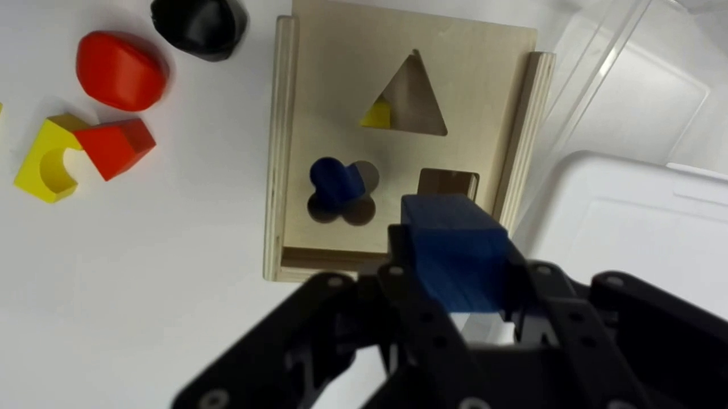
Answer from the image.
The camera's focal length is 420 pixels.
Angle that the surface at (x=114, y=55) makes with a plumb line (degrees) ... 83
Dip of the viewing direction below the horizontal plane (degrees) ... 69
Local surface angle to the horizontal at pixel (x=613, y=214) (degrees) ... 3
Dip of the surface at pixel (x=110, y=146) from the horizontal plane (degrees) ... 4
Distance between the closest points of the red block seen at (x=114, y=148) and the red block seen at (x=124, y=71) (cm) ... 1.1
